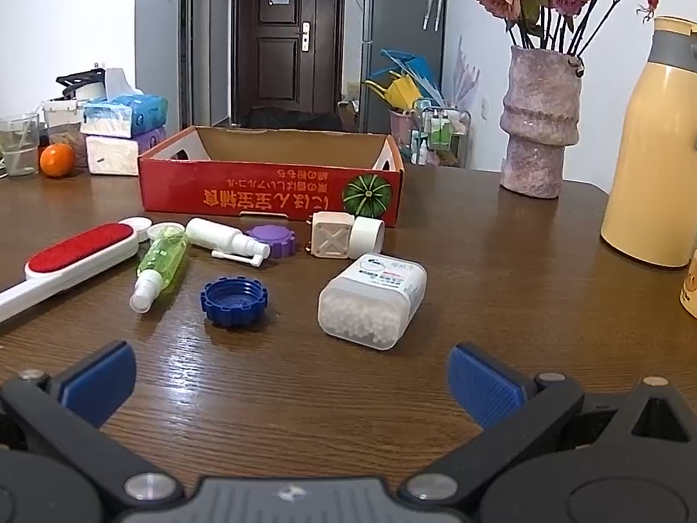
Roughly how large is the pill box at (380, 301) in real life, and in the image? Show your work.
Actual span ~ 7.0 cm
Edges: (327, 284), (414, 312)
Apparent span = sqrt((414 - 327)**2 + (312 - 284)**2) = 91 px
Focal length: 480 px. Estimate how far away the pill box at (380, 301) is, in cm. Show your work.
Distance from the camera = focal length * actual span / apparent span = 480 * 7.0 / 91 = 36.9 cm
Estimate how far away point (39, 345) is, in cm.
33.7
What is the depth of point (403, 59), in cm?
277.0
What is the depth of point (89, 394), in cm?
10.0
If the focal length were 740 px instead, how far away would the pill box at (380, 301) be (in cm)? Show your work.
Distance from the camera = focal length * actual span / apparent span = 740 * 7.0 / 91 = 56.9 cm
